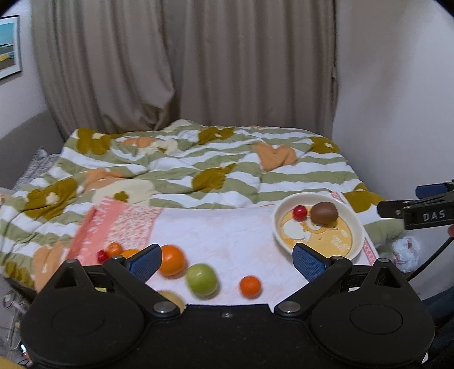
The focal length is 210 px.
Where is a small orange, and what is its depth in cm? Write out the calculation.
Location: (250, 286)
Edges: (238, 287), (262, 287)
Span in the image = 262 - 238 = 24 px
Real span ≈ 3.7 cm
Depth = focal length * real span / span in the image = 210 * 3.7 / 24 = 32.4 cm
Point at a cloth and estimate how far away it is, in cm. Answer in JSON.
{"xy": [227, 230], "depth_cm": 43.7}
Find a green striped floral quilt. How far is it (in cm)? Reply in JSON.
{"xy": [199, 167], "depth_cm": 96.4}
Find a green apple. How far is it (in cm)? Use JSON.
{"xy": [202, 280], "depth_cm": 30.5}
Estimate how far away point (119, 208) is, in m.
0.512
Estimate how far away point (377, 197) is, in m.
0.605
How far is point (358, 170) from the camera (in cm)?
107.4
